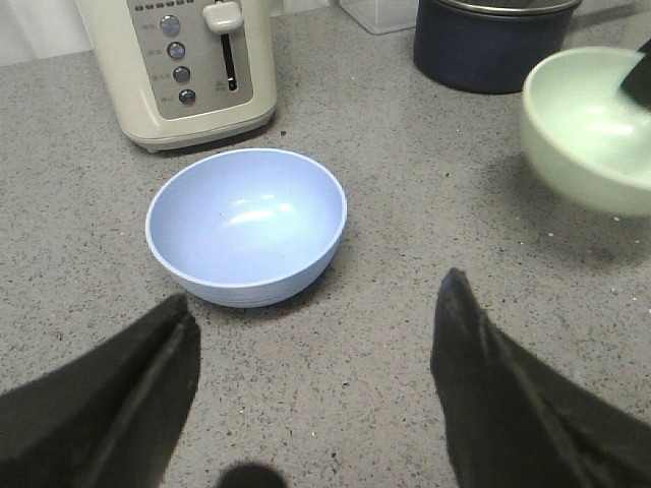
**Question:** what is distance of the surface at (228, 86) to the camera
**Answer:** about 43.8 cm

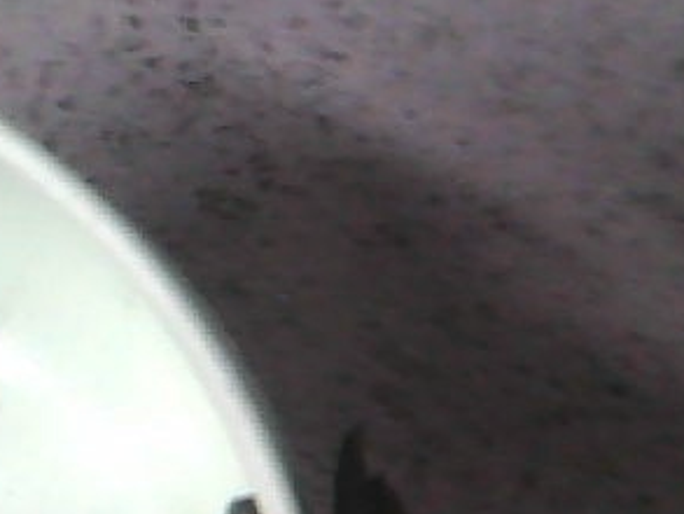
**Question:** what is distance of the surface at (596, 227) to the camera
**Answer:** about 20.4 cm

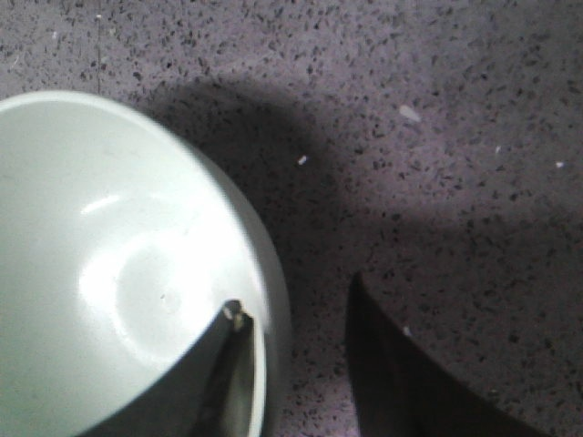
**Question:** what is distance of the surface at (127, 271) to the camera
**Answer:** about 17.3 cm

